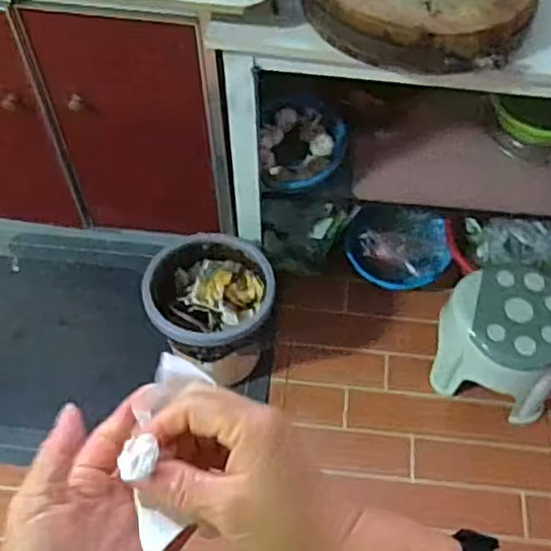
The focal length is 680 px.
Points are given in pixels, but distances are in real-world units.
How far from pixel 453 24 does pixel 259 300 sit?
643 millimetres

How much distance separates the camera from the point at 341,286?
1.633m

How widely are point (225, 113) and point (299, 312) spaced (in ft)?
1.732

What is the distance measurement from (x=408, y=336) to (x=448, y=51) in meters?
0.754

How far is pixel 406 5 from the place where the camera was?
104.0cm

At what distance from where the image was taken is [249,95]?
4.014ft

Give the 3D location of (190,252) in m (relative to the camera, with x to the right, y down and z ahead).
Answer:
(-0.180, -0.050, 1.475)

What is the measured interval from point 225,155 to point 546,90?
60.9 cm

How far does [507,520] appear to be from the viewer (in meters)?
1.405

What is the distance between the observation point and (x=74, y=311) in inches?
67.27

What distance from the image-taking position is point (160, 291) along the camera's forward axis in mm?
1424

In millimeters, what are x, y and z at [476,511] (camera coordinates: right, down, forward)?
(434, 510, 1428)

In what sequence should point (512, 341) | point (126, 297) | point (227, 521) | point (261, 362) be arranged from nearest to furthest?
point (227, 521) → point (512, 341) → point (261, 362) → point (126, 297)

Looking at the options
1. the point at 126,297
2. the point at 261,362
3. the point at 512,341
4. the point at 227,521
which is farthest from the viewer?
the point at 126,297

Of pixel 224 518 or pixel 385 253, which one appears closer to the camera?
pixel 224 518

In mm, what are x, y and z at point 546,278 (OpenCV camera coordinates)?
(590, 7, 1436)

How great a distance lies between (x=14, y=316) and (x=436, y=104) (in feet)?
3.755

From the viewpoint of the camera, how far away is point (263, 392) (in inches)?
60.18

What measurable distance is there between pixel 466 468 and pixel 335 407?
12.62 inches

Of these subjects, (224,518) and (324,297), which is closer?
(224,518)

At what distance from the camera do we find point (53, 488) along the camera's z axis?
1.145 feet

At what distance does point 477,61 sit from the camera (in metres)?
1.052

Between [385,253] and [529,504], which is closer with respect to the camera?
[529,504]
